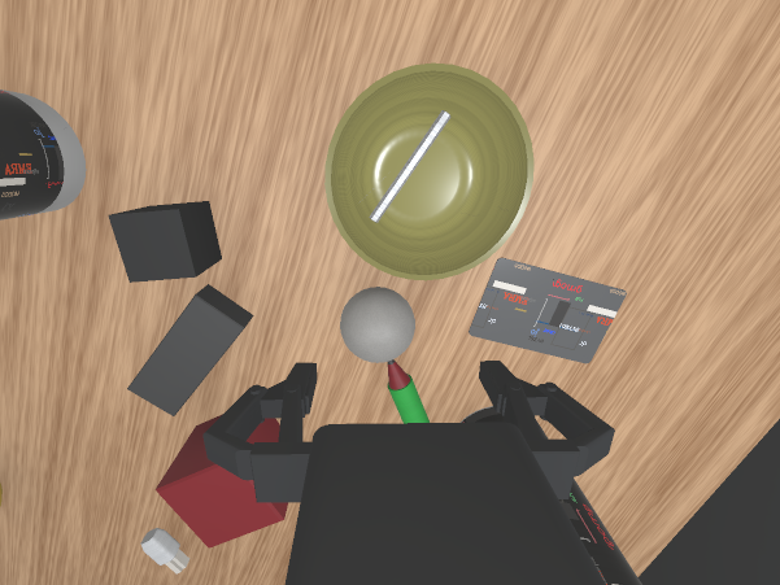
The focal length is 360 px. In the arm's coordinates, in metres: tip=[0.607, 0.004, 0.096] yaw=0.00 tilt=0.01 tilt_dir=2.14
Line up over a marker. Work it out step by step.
Marker: at (405, 394)
Going straight down, the gripper lands at: (395, 350)
Error right in the picture ~ 0.009 m
Error up in the picture ~ -0.045 m
Picture right, in the arm's axes = (cos(yaw), sin(yaw)) = (cos(0.00), sin(0.00)) = (1.000, 0.000)
Picture up, in the arm's axes = (-sin(yaw), cos(yaw)) = (0.000, 1.000)
Move = error right * picture right + error up * picture up = 0.009 * (1.000, 0.000) + (-0.045) * (0.000, 1.000) = (0.009, -0.045) m
New position = tip + move = (0.607, 0.004) + (0.009, -0.045) = (0.616, -0.041) m
Distance to move = sqrt(0.009**2 + (-0.045)**2) = 0.046 m
Lined up to begin with (within 0.02 m)? 0.046 >= 0.02, so no
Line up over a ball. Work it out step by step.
Ball: at (377, 324)
Going straight down, the gripper lands at: (395, 350)
Error right in the picture ~ -0.010 m
Error up in the picture ~ 0.016 m
Picture right, in the arm's axes = (cos(yaw), sin(yaw)) = (cos(0.00), sin(0.00)) = (1.000, 0.000)
Picture up, in the arm's axes = (-sin(yaw), cos(yaw)) = (0.000, 1.000)
Move = error right * picture right + error up * picture up = -0.010 * (1.000, 0.000) + 0.016 * (0.000, 1.000) = (-0.010, 0.016) m
New position = tip + move = (0.607, 0.004) + (-0.010, 0.016) = (0.597, 0.020) m
Distance to move = sqrt((-0.010)**2 + 0.016**2) = 0.019 m
Lined up to begin with (within 0.02 m)? 0.019 < 0.02, so yes
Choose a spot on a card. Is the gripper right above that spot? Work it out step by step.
Card: at (545, 310)
Going straight down, the gripper lands at: (395, 350)
Error right in the picture ~ 0.098 m
Error up in the picture ~ 0.006 m
Picture right, in the arm's axes = (cos(yaw), sin(yaw)) = (cos(0.00), sin(0.00)) = (1.000, 0.000)
Picture up, in the arm's axes = (-sin(yaw), cos(yaw)) = (0.000, 1.000)
Move = error right * picture right + error up * picture up = 0.098 * (1.000, 0.000) + 0.006 * (0.000, 1.000) = (0.098, 0.006) m
New position = tip + move = (0.607, 0.004) + (0.098, 0.006) = (0.705, 0.010) m
Distance to move = sqrt(0.098**2 + 0.006**2) = 0.098 m
Lined up (within 0.02 m)? 0.098 >= 0.02, so no
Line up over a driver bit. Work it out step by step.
Driver bit: at (431, 135)
Going straight down, the gripper lands at: (395, 350)
Error right in the picture ~ 0.018 m
Error up in the picture ~ 0.108 m
Picture right, in the arm's axes = (cos(yaw), sin(yaw)) = (cos(0.00), sin(0.00)) = (1.000, 0.000)
Picture up, in the arm's axes = (-sin(yaw), cos(yaw)) = (0.000, 1.000)
Move = error right * picture right + error up * picture up = 0.018 * (1.000, 0.000) + 0.108 * (0.000, 1.000) = (0.018, 0.108) m
New position = tip + move = (0.607, 0.004) + (0.018, 0.108) = (0.625, 0.112) m
Distance to move = sqrt(0.018**2 + 0.108**2) = 0.109 m
Lined up to begin with (within 0.02 m)? 0.109 >= 0.02, so no
